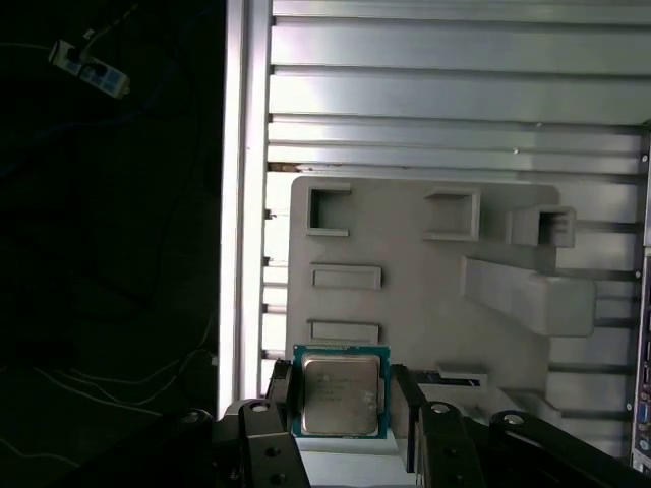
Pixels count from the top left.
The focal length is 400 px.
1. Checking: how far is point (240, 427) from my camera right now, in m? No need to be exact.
0.11m.
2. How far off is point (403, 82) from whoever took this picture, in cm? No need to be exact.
Somewhere near 33cm.
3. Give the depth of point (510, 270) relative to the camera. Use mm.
I'd estimate 236mm.
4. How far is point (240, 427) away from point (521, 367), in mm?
Best guess: 296mm.
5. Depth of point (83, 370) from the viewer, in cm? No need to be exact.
The depth is 123cm.
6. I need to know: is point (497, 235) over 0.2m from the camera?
yes
